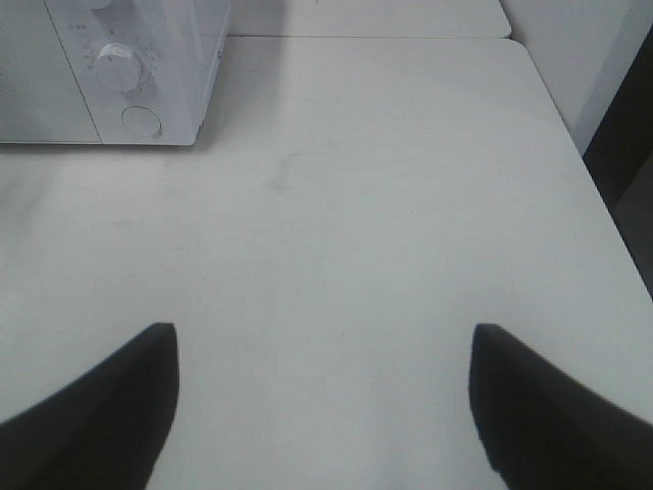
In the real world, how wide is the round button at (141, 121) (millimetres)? 35 mm.
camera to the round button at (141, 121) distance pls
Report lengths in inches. 19.5 in.
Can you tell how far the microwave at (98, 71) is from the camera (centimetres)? 43.5 cm.
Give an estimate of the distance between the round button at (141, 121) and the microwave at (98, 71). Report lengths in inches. 2.7 in.
